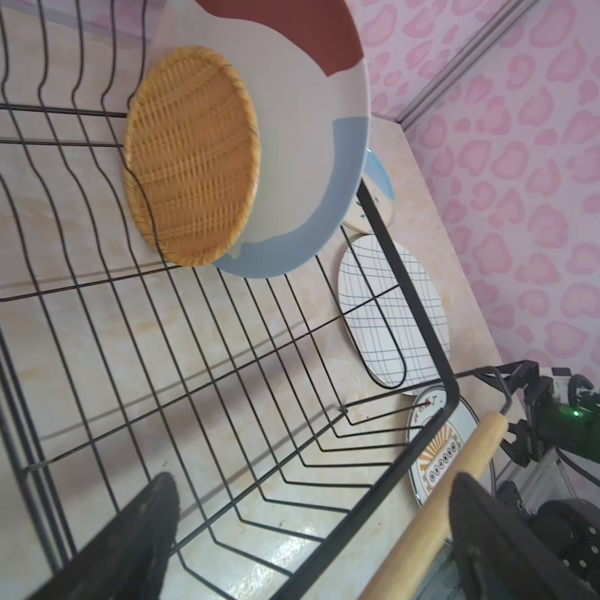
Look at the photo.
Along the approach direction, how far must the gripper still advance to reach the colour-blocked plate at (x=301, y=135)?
Around 0.245 m forward.
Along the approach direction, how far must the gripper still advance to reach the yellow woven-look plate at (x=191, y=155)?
Around 0.285 m forward.
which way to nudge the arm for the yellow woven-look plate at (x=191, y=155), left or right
The answer is left.
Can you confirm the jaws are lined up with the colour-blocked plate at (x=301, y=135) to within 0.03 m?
Nope
